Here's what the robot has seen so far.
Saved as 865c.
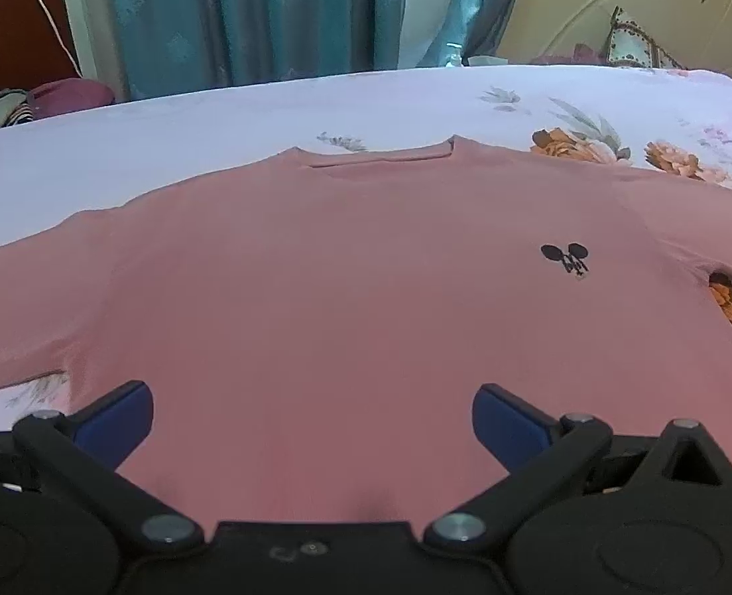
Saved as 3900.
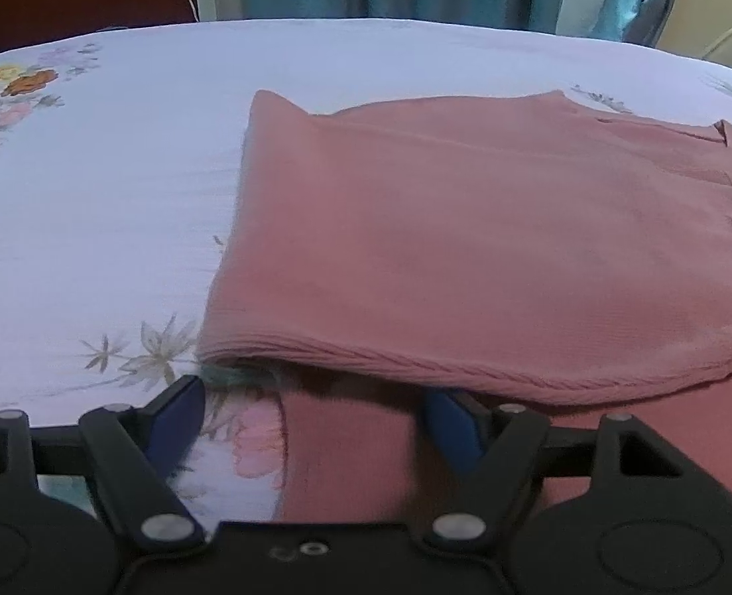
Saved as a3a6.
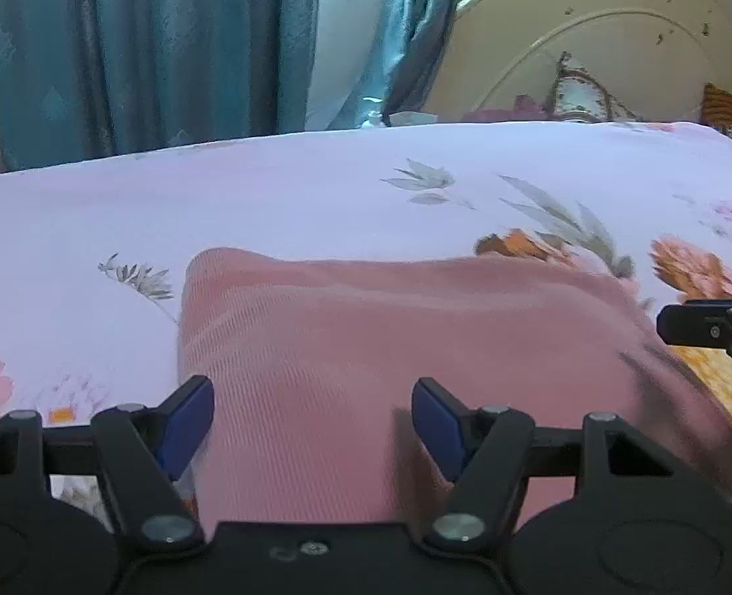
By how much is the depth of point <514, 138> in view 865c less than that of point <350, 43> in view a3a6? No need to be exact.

654mm

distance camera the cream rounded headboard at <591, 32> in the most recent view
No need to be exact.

1271mm

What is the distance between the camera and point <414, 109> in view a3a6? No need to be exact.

1244mm

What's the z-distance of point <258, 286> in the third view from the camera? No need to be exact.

229mm

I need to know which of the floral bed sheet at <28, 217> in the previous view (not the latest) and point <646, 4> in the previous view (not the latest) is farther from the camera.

Point <646, 4> in the previous view (not the latest)

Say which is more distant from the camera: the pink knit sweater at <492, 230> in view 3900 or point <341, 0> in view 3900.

Point <341, 0> in view 3900

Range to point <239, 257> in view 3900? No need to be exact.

159mm

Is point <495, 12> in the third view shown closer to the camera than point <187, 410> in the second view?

No

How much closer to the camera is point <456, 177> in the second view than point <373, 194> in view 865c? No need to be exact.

211mm

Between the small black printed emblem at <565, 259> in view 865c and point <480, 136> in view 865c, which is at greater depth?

Point <480, 136> in view 865c

